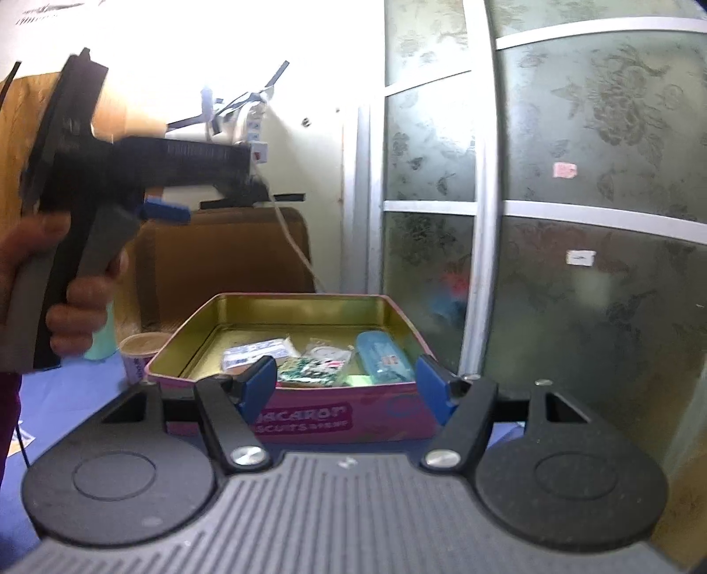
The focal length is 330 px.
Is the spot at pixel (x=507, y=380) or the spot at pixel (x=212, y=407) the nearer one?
The spot at pixel (x=212, y=407).
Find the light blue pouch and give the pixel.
(x=382, y=356)
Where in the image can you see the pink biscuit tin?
(x=398, y=413)
